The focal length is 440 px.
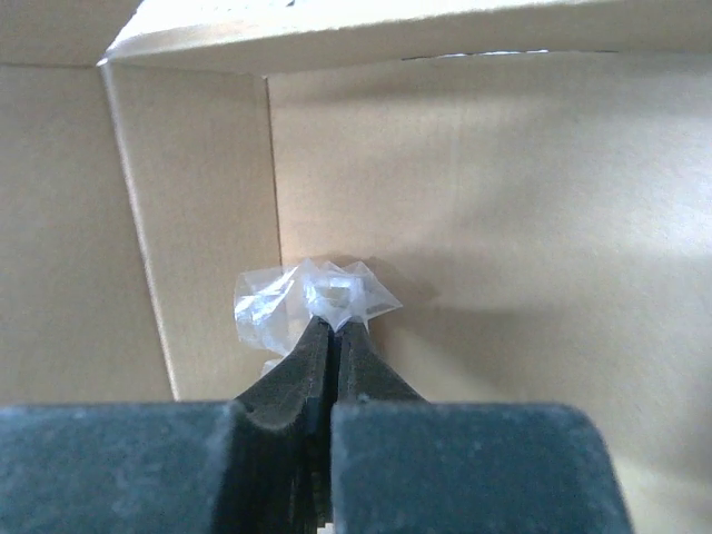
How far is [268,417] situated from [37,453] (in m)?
0.039

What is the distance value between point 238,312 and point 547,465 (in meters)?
0.140

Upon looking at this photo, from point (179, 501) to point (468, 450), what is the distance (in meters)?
0.021

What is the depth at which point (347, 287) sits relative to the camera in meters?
0.148

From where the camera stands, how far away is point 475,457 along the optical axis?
3.1 cm

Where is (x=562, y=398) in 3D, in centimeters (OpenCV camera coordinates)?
(6.3, 4.0, 13.3)

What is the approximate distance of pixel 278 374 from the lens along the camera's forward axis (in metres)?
0.092

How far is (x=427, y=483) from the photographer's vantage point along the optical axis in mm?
30

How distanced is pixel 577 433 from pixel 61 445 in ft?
0.126

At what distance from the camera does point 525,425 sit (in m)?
0.032

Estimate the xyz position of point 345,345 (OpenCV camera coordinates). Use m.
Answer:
(-0.004, 0.019, 0.112)

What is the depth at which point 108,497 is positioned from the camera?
0.097 feet

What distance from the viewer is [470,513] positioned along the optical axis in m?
0.029

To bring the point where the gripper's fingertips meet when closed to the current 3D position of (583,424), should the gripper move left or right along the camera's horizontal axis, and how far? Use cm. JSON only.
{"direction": "right", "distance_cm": 2.3}

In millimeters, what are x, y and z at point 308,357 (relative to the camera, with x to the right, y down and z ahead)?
(-12, 20, 102)

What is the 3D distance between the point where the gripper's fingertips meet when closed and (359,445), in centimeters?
11.8

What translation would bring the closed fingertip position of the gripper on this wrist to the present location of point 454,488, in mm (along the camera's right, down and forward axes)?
(12, -4, -119)

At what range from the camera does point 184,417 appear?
0.033 meters

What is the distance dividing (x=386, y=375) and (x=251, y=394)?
0.091 feet

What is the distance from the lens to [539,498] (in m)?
0.029
